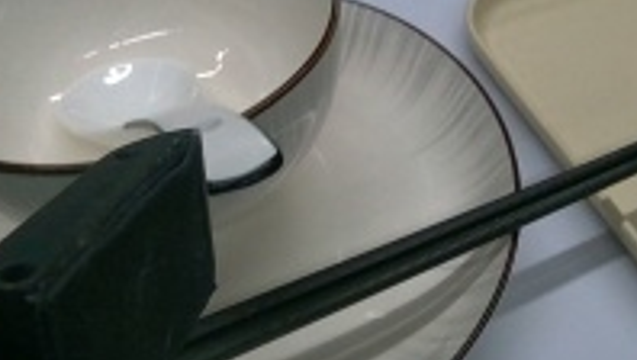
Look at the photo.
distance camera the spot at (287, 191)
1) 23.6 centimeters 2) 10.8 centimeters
1
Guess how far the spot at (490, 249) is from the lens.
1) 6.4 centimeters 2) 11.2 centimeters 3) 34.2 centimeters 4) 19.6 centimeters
4
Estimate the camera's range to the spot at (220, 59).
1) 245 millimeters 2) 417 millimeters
1
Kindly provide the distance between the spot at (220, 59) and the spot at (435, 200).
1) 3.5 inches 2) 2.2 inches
1
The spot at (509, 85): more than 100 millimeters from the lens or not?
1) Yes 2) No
1
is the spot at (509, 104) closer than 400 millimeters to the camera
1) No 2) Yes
2
